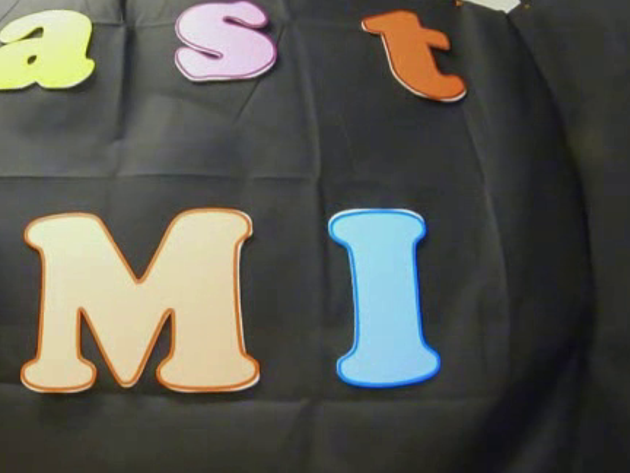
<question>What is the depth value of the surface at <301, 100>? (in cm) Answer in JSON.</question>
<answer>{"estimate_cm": 82.9}</answer>
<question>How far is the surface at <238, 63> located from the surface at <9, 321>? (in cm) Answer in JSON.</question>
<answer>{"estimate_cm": 67.7}</answer>
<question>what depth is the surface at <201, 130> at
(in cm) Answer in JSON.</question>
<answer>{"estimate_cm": 77.3}</answer>
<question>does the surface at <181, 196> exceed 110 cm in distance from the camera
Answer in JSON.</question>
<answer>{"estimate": false}</answer>
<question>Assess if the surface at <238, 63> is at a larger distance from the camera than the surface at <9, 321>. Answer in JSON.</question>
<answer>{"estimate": true}</answer>
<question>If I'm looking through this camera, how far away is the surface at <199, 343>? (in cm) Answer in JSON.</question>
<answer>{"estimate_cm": 65.6}</answer>
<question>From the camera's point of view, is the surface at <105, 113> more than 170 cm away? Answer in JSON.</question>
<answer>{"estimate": false}</answer>
